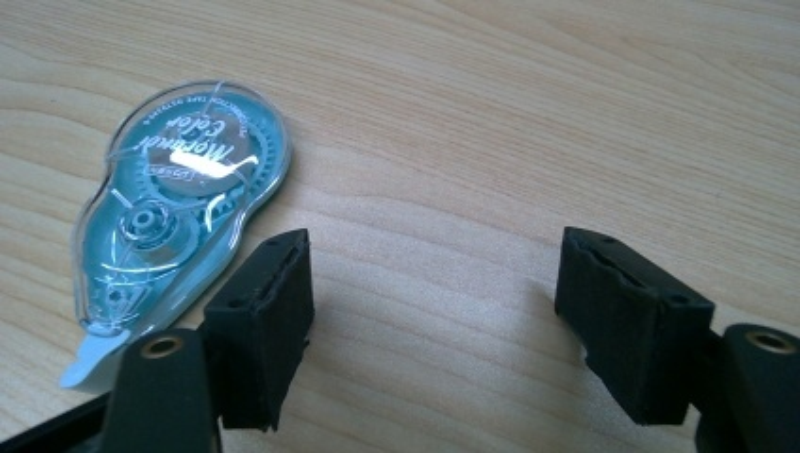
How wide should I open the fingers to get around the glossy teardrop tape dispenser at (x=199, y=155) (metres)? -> 0.041 m
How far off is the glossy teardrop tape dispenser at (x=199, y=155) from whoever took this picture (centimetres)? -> 11.7 cm
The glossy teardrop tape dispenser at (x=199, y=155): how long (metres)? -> 0.080 m
